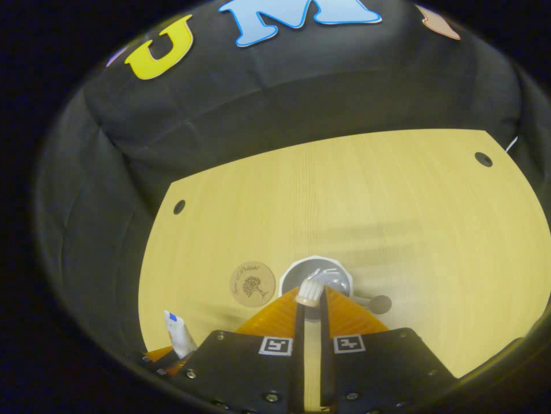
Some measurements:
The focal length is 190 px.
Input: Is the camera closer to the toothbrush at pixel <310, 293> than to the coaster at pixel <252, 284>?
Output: yep
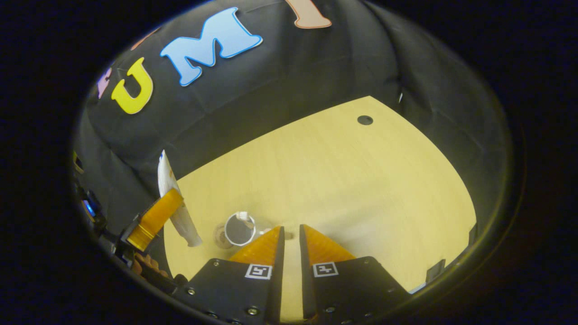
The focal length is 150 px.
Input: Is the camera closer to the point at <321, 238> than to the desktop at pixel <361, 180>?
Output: yep
